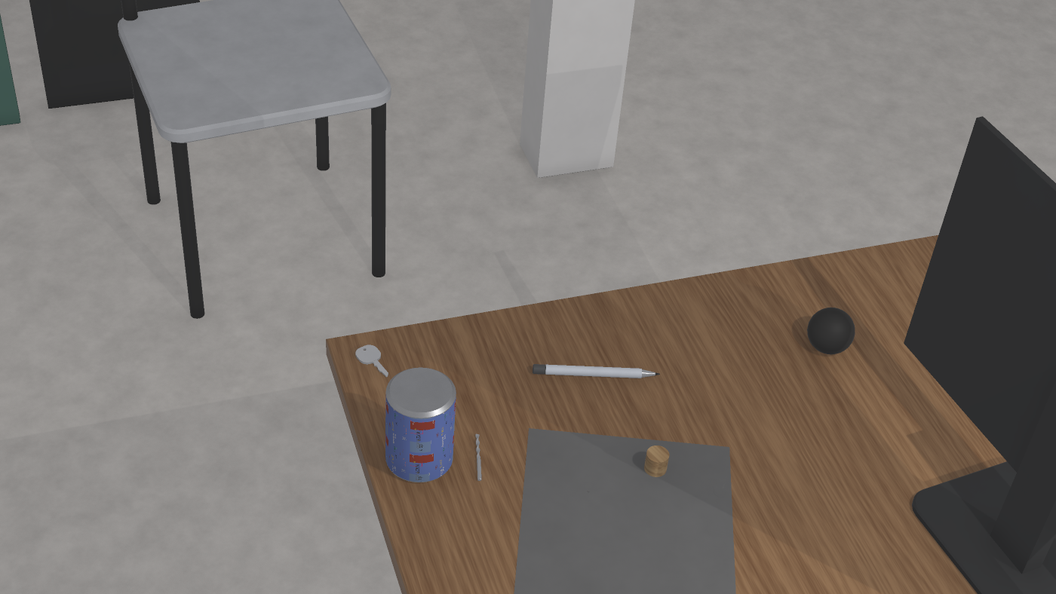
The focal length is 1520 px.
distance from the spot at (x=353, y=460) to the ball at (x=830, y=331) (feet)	4.0
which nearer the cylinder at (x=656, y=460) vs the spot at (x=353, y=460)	cylinder at (x=656, y=460)
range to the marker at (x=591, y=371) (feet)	5.8
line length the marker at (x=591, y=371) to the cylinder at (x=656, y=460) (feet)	0.5
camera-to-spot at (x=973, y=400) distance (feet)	5.4
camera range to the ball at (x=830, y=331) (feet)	5.9
